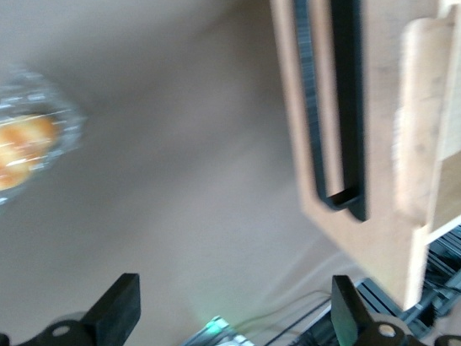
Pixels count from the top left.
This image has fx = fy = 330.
the bread roll depth estimate = 35.8 centimetres
offset from gripper axis to the bread roll = 25.1 centimetres left; 3.6 centimetres up
